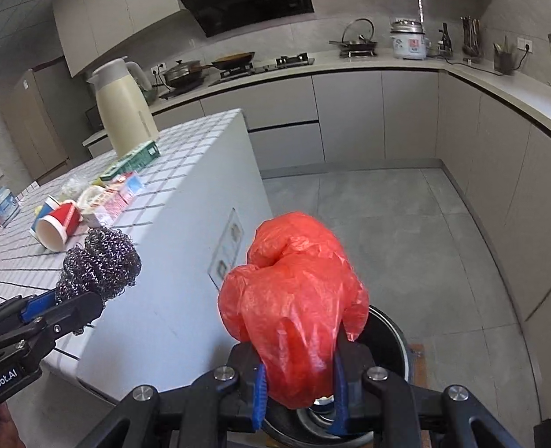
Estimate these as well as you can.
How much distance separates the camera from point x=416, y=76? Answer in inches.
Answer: The depth is 52.8 inches.
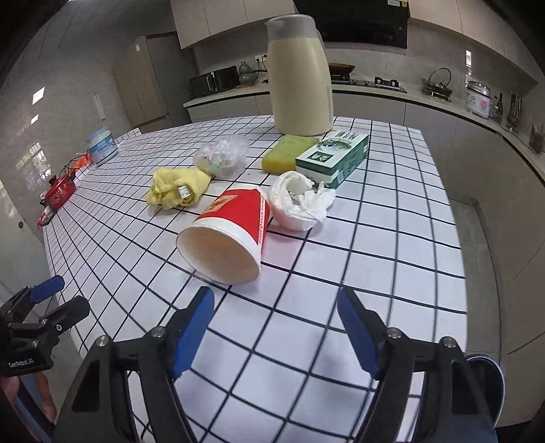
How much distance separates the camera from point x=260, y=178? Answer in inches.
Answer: The depth is 11.7 inches.
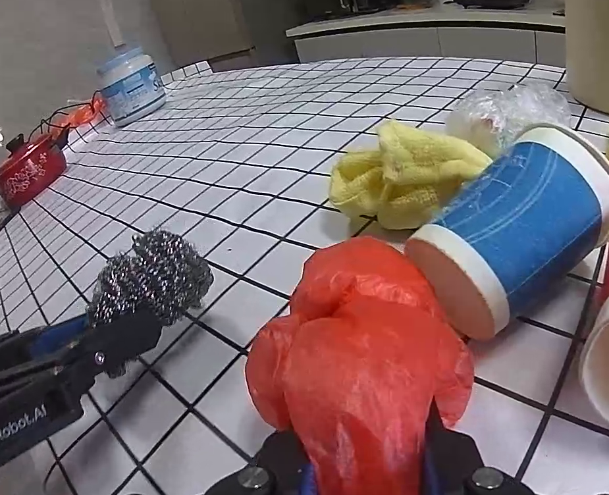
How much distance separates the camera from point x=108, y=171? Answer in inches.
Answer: The depth is 21.9 inches.
